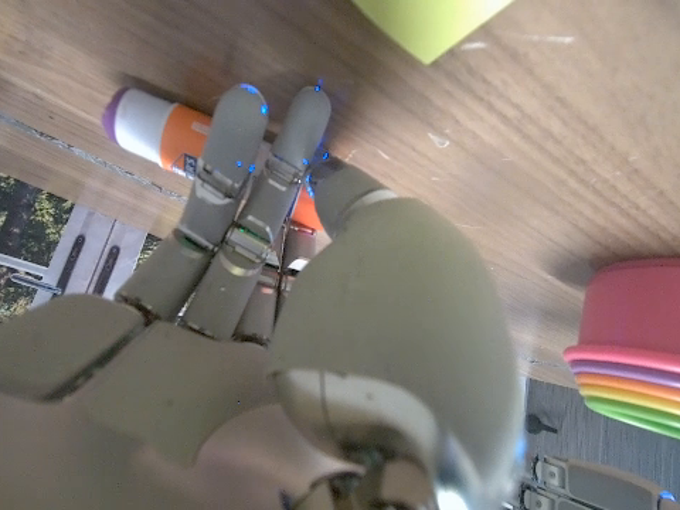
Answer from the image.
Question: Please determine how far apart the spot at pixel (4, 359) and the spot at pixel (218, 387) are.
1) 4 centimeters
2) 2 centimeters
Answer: 1) 4 centimeters

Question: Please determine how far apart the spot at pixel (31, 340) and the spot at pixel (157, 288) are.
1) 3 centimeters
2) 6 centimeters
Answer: 1) 3 centimeters

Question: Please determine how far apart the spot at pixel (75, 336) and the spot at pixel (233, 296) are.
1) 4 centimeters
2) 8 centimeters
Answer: 1) 4 centimeters

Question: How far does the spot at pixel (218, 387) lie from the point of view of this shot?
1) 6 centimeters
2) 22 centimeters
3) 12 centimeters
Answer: 1) 6 centimeters

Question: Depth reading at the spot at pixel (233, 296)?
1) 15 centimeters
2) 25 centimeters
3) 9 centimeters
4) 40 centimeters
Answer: 3) 9 centimeters

